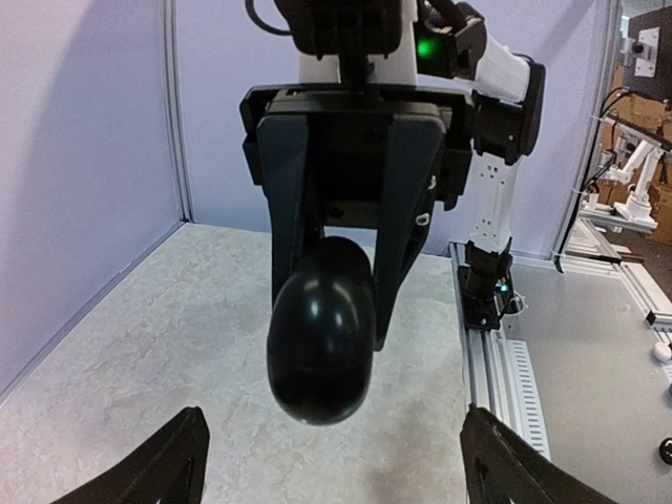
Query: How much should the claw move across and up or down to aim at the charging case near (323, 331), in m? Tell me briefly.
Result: The move is 0.002 m to the left and 0.041 m up.
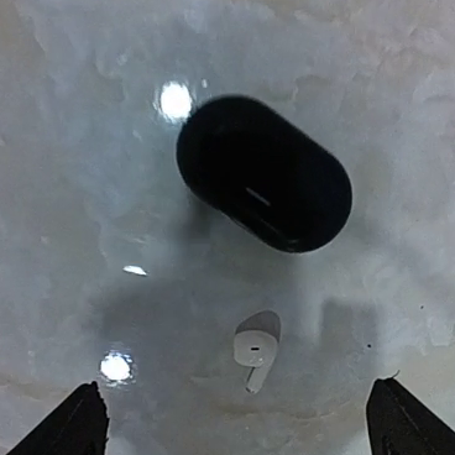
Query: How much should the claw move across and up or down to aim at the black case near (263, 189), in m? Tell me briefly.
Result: The move is 0.010 m to the right and 0.029 m up.
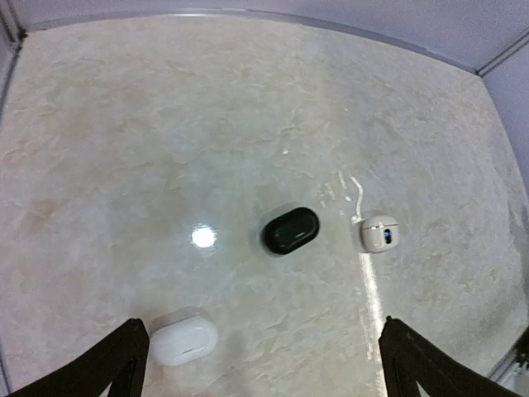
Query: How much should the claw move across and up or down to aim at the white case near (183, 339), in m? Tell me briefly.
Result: The move is 0.072 m to the left and 0.130 m down.
